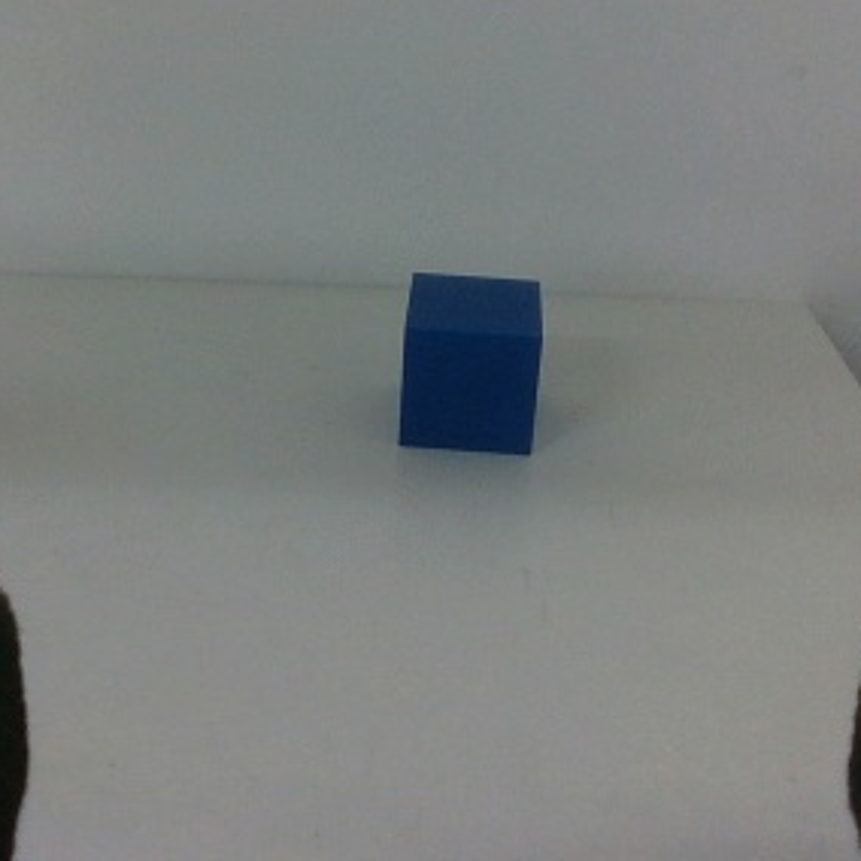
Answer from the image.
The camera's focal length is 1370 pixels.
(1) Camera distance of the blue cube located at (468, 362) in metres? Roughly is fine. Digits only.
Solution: 0.50
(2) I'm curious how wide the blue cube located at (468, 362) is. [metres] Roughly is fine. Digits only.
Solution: 0.05
